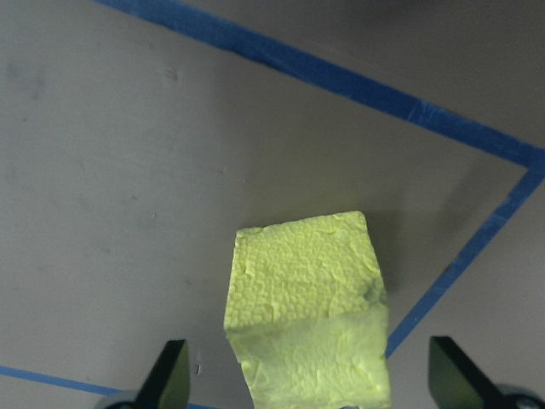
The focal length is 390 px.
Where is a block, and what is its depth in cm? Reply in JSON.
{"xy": [305, 324], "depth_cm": 13.6}
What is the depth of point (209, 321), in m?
0.221
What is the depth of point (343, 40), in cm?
13.9
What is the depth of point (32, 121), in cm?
15.5
